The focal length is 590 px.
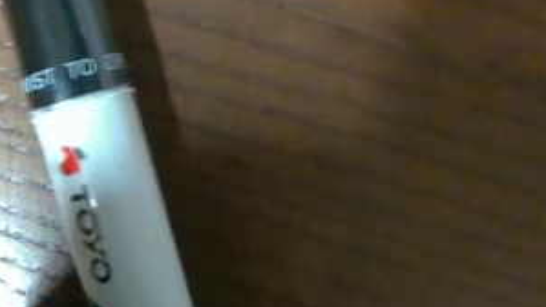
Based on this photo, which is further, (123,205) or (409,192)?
(409,192)

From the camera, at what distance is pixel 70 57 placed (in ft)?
0.258

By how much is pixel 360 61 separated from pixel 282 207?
0.027 metres

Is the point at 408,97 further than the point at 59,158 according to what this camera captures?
Yes

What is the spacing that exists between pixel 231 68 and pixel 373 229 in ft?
0.117

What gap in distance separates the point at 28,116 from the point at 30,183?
0.036ft

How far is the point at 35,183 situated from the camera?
0.092m

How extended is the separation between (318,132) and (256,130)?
0.010 metres

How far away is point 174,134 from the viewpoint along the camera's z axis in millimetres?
95

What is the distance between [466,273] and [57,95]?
0.240ft

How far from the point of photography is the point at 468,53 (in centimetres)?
10.3

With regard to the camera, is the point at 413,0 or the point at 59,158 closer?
the point at 59,158

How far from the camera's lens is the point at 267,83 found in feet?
0.320

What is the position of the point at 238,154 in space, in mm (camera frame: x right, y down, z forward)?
(-6, 0, 98)

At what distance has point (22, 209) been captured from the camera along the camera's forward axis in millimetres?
92

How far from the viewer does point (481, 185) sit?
105 millimetres

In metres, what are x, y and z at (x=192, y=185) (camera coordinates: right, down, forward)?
(-0.013, 0.005, 0.097)

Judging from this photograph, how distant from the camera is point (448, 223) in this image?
10.5 cm

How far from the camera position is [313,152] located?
10.0 centimetres

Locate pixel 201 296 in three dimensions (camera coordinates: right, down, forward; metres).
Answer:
(-0.012, 0.024, 0.098)
